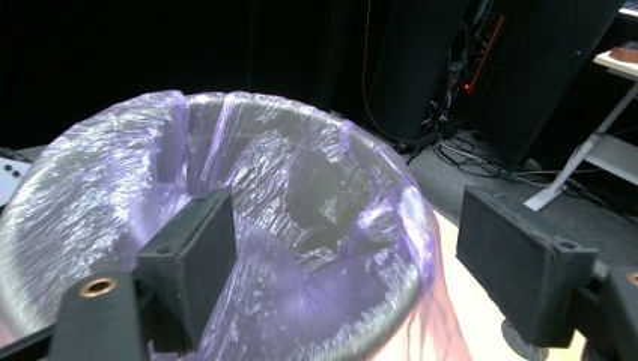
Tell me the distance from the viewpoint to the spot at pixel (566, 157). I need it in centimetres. 167.9 cm
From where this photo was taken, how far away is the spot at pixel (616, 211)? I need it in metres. 1.696 m
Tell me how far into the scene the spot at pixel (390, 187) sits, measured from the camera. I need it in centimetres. 19.8 cm
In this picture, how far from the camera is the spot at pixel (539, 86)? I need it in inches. 58.2 in
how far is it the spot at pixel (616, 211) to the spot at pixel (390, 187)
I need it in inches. 84.0 in
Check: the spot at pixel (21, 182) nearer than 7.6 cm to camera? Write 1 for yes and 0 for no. 0
